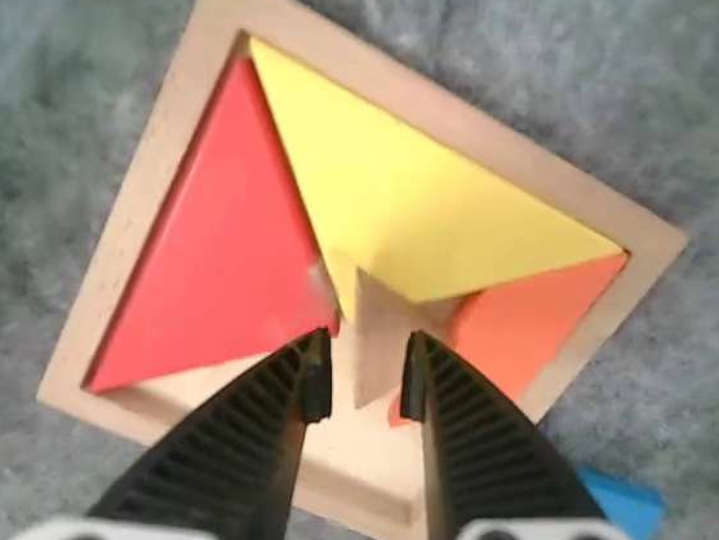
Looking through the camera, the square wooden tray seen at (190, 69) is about 0.126 meters away.
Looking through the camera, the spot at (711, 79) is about 0.132 meters away.
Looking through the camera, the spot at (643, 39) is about 0.129 meters away.
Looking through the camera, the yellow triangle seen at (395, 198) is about 0.136 meters away.
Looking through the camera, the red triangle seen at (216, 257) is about 0.144 meters away.
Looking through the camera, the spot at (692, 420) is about 0.172 meters away.
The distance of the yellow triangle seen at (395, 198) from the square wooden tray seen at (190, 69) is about 0.053 meters.
